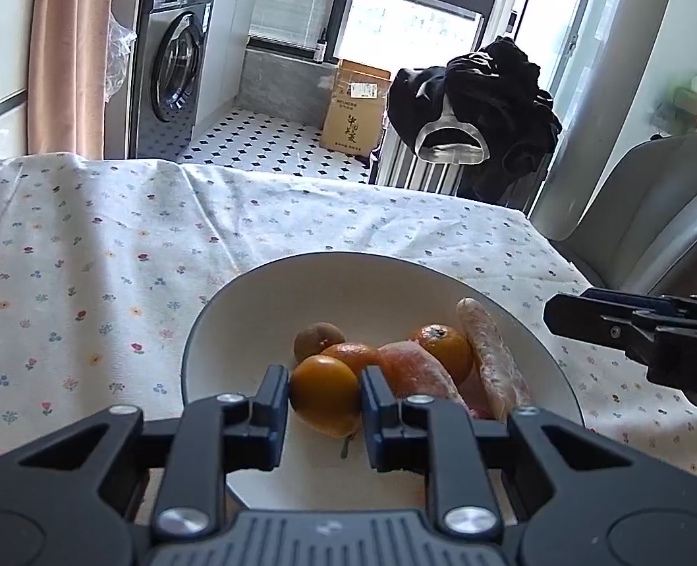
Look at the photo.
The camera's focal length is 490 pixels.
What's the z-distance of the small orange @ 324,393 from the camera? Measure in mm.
I'd say 140 mm.
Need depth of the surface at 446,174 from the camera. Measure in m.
Depth: 1.263 m.
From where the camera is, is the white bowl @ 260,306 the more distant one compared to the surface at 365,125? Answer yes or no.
No
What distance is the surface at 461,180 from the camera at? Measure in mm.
Roughly 1254 mm from the viewpoint.
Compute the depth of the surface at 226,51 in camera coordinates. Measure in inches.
The depth is 86.3 in.
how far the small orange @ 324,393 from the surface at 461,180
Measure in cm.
Approximately 119.4 cm.
